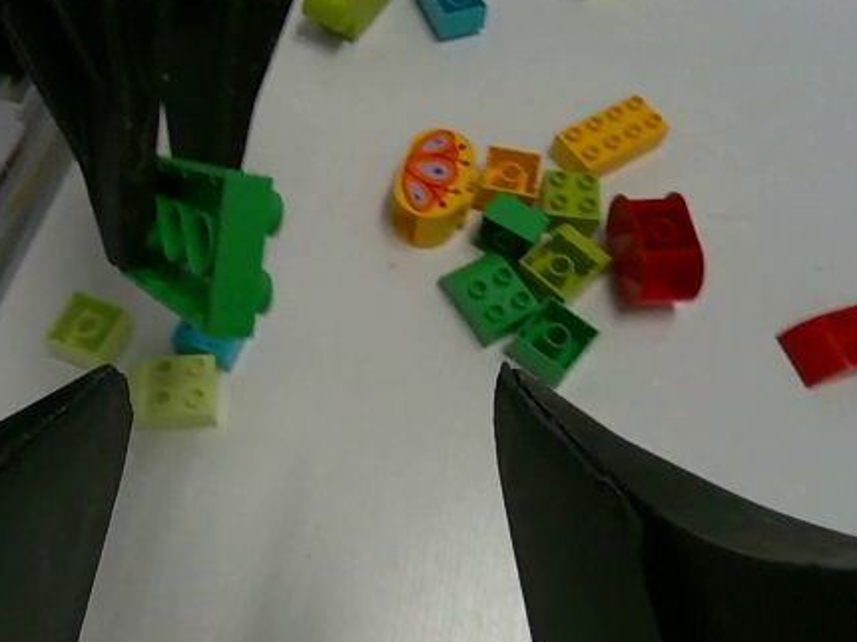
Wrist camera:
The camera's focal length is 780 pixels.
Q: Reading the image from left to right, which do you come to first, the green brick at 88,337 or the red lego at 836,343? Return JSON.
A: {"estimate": "the green brick"}
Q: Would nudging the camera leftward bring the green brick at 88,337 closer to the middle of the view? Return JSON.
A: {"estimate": "yes"}
